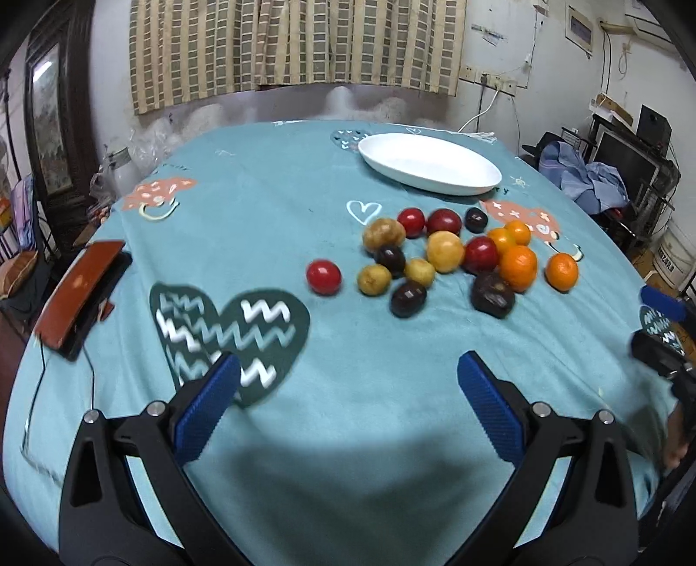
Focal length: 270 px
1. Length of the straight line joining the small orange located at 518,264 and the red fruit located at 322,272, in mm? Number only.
181
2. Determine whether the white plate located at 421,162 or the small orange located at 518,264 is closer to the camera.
small orange
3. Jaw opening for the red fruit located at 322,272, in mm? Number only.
29
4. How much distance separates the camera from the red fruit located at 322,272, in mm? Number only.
216
